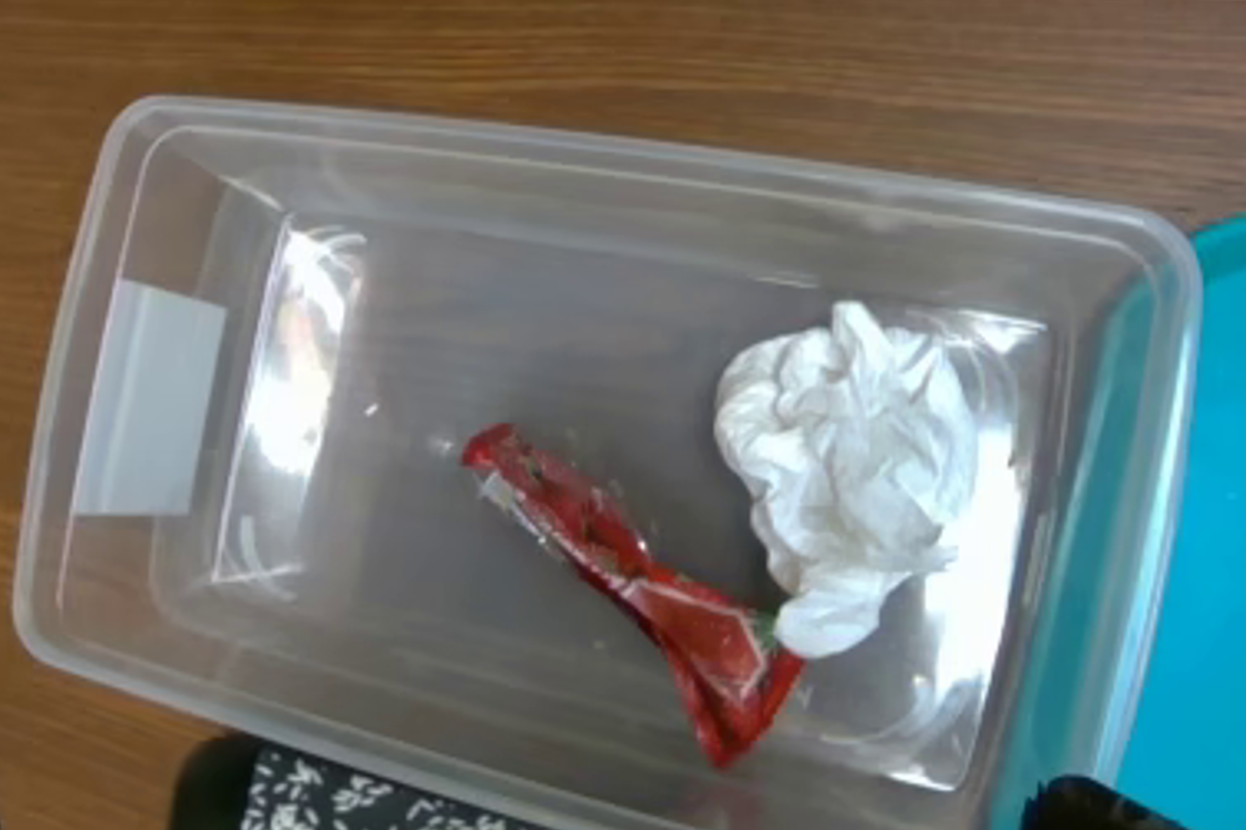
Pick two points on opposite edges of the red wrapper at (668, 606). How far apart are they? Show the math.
Actual size ≈ 12.4 cm
Edges: (527, 440), (769, 725)
Size in pixels = √((769 - 527)² + (725 - 440)²) = 374 px
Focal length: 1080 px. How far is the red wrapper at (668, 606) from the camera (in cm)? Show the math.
Distance from the camera = focal length · actual size / size in pixels = 1080 · 12.4 / 374 = 35.8 cm
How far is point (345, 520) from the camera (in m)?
0.424
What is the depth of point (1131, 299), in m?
0.279
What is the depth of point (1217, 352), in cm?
33.7
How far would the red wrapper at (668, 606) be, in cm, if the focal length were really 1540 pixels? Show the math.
Distance from the camera = focal length · actual size / size in pixels = 1540 · 12.4 / 374 = 51.1 cm
